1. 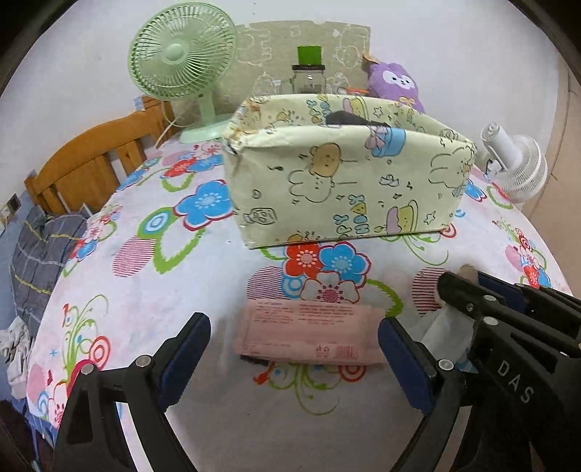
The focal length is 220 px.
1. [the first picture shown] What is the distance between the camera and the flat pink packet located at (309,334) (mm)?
127 millimeters
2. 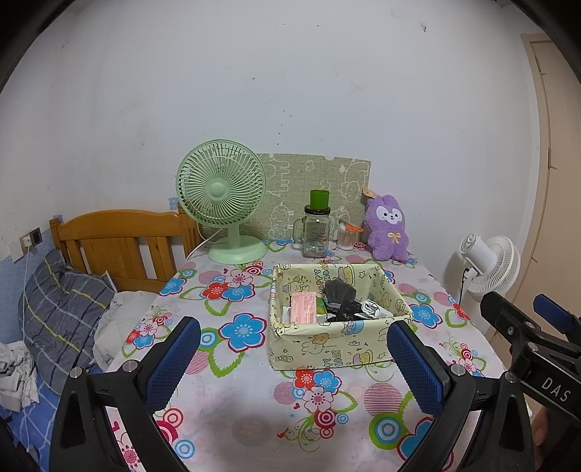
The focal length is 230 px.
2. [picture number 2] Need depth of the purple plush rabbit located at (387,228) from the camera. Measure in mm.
626 millimeters
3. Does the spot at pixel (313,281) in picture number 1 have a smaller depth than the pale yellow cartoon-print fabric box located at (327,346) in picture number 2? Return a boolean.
true
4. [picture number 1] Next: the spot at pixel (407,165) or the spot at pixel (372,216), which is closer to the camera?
the spot at pixel (407,165)
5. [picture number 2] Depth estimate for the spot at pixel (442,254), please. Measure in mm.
797 millimeters
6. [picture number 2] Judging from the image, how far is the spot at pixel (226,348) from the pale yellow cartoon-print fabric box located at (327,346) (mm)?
167 millimeters
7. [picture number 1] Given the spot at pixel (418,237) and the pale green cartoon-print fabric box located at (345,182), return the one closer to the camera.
the pale green cartoon-print fabric box located at (345,182)
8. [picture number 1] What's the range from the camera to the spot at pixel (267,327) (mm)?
132 millimeters
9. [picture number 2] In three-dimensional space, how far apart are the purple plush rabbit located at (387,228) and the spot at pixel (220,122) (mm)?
615 millimeters
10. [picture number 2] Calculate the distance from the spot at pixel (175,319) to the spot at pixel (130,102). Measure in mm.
783 millimeters
